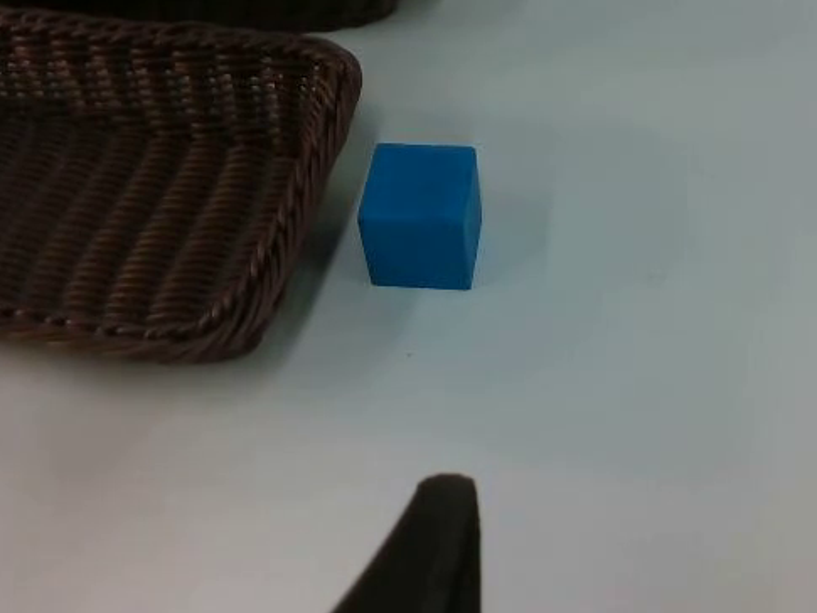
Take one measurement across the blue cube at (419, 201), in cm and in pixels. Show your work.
Actual span ~ 6.8 cm
Edge pixels: (417, 287), (421, 146)
Apparent span = sqrt((421 - 417)**2 + (287 - 146)**2) = 141 px
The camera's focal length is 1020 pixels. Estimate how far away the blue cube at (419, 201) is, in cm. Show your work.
Depth = focal length * actual span / apparent span = 1020 * 6.8 / 141 = 49.2 cm
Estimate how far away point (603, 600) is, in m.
0.395
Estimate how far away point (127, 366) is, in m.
0.476
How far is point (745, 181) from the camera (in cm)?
53.2
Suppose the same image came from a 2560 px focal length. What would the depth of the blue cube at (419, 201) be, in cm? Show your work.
Depth = focal length * actual span / apparent span = 2560 * 6.8 / 141 = 123.5 cm
